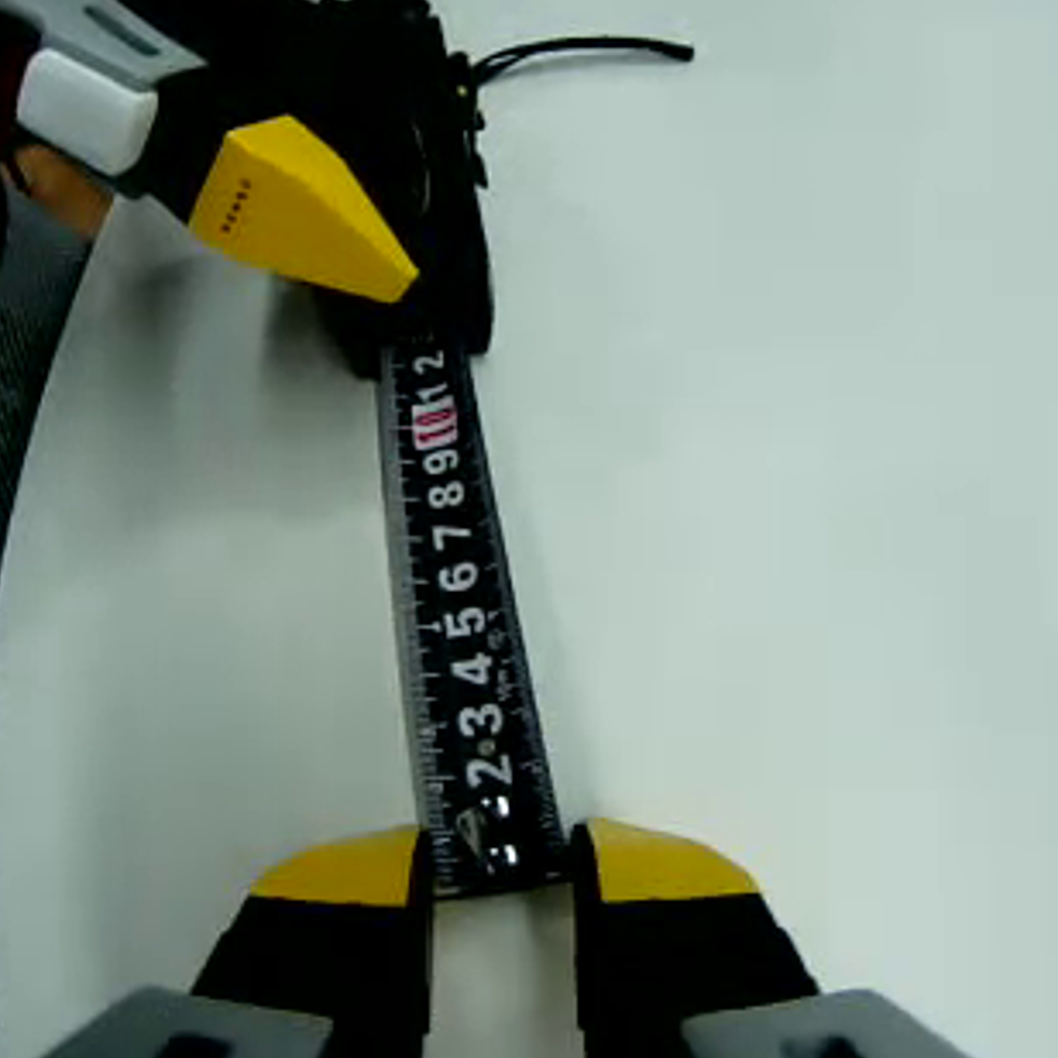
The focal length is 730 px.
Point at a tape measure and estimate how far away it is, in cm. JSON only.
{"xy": [492, 822], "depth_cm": 11.5}
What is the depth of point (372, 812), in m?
0.13
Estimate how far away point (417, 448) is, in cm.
16.4
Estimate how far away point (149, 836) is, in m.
0.13
